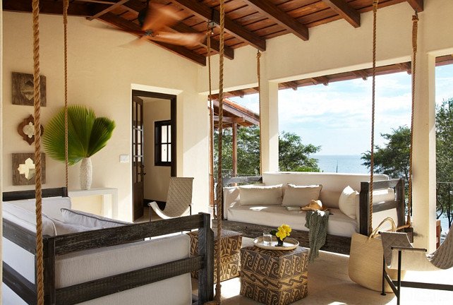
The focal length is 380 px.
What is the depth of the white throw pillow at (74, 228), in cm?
204.3
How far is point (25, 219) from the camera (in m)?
2.029
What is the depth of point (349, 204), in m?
3.986
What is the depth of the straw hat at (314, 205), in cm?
438.7
